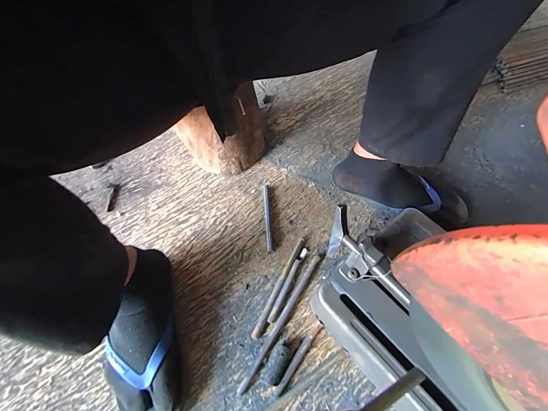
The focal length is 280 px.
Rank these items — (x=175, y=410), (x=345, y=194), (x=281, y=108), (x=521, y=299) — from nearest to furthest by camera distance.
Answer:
(x=521, y=299) < (x=175, y=410) < (x=345, y=194) < (x=281, y=108)

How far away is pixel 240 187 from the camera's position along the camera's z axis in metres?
0.613

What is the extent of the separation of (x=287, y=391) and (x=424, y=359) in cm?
20.2

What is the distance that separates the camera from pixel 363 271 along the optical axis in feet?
1.407

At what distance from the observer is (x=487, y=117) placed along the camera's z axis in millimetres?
702

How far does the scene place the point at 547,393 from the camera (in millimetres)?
172

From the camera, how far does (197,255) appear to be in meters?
0.534

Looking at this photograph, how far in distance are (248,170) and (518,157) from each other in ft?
2.048

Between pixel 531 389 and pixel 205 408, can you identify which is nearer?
pixel 531 389

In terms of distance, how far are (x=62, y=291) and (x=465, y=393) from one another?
0.426 m

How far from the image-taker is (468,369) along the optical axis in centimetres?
27.8

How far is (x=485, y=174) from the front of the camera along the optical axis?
0.622 m

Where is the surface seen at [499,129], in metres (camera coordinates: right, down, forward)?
(0.562, -0.190, 0.681)

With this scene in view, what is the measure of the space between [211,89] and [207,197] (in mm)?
267

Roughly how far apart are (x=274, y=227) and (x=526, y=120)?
68.9cm

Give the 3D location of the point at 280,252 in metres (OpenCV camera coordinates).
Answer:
(0.012, 0.090, 0.535)

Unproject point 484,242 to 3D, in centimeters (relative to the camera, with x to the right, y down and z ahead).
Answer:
(12.4, 2.1, 16.1)

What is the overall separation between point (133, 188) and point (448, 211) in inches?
26.24

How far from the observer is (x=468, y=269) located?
17.5cm

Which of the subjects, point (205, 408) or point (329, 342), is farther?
point (329, 342)

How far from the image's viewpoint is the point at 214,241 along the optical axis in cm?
54.9

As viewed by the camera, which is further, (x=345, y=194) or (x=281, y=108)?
(x=281, y=108)

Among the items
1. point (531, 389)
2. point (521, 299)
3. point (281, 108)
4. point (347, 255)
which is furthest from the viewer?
point (281, 108)
